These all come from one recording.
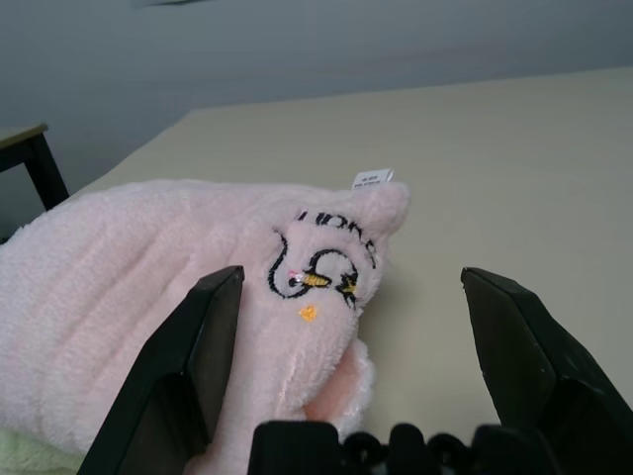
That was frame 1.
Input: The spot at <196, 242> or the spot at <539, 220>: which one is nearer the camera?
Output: The spot at <196, 242> is nearer.
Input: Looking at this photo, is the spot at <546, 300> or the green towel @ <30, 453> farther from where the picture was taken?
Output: The spot at <546, 300> is further away.
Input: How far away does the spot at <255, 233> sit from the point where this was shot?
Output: 6.0 inches from the camera.
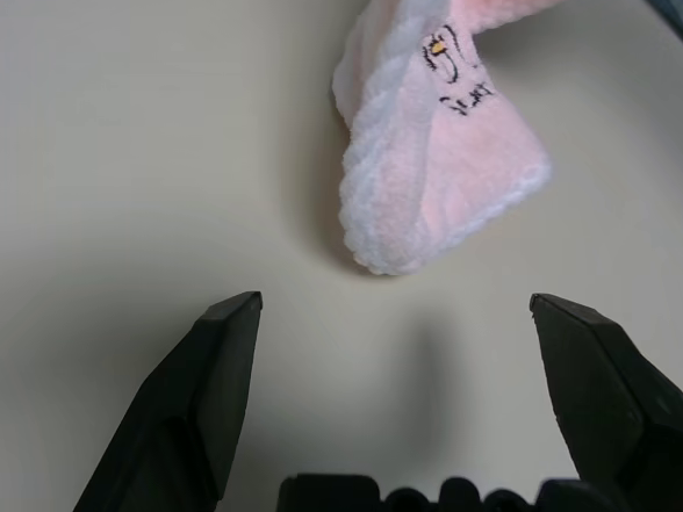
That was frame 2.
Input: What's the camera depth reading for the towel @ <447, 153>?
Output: 7.0 inches, roughly.
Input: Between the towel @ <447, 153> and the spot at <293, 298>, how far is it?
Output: It's about 3.2 inches.
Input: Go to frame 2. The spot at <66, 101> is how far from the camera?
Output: 6.6 inches.
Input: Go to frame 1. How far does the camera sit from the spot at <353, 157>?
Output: Approximately 19.4 inches.
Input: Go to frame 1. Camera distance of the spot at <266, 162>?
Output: It's 20.1 inches away.
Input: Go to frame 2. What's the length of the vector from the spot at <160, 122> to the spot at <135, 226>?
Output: It's about 1.8 inches.
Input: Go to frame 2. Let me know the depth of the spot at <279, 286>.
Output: Looks like 6.5 inches.
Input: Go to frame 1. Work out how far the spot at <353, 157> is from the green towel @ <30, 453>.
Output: About 16.6 inches apart.
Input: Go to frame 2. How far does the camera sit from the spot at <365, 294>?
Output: 6.8 inches or so.
